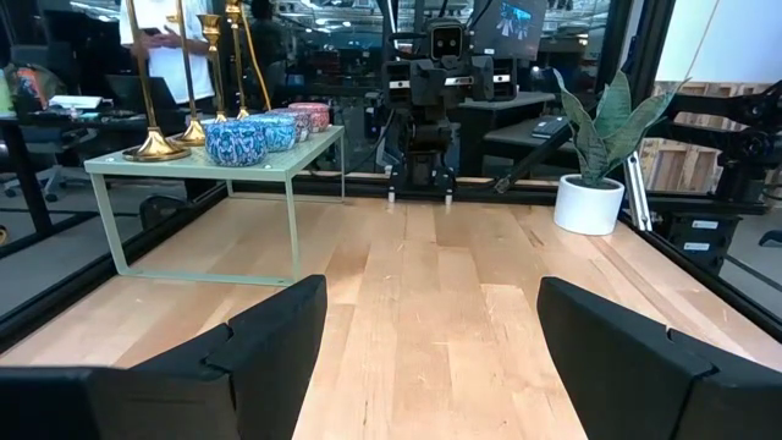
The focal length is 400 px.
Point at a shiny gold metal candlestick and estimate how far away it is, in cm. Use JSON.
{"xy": [191, 138], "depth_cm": 50.2}
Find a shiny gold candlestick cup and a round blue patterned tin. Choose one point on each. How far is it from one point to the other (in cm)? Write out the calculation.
Shiny gold candlestick cup: at (155, 150), depth ≈ 42.5 cm
Round blue patterned tin: at (235, 136), depth ≈ 40.3 cm
Offset in the image plane ≈ 9.6 cm
Depth offset = 42.5 - 40.3 = 2.2 cm
Total distance = sqrt(offset in the image plane^2 + depth offset^2) = sqrt(9.6^2 + 2.2^2) = 9.8 cm
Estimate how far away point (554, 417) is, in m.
0.290
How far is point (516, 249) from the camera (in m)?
0.558
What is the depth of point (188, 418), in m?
0.049
